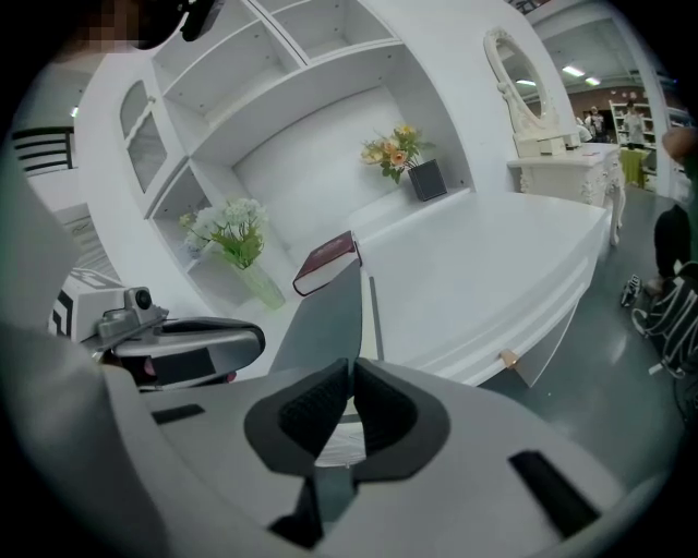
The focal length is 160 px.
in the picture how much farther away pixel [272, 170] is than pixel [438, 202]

Approximately 99 mm.

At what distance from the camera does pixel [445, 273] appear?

Approximately 210 mm.

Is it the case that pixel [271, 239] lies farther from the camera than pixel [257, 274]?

Yep.

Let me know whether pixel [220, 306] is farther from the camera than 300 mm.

Yep.

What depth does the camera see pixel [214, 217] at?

Approximately 236 mm.

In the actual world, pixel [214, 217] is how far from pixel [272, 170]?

Approximately 443 mm.

